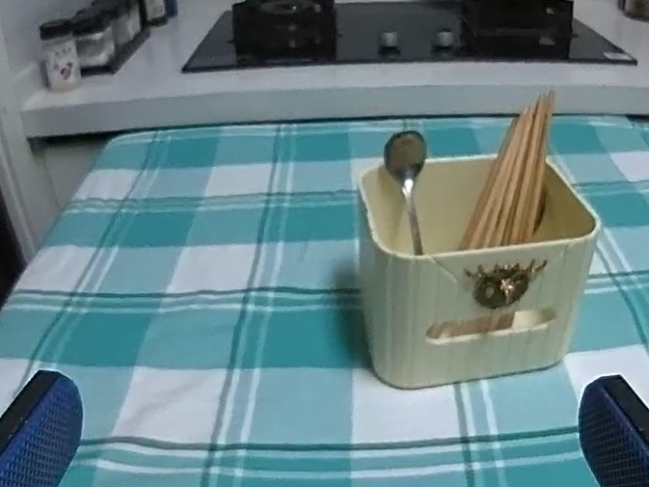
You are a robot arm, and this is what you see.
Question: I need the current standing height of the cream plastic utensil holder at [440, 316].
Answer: Approx. 12.1 cm

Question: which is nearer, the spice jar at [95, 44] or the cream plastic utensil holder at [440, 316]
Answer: The cream plastic utensil holder

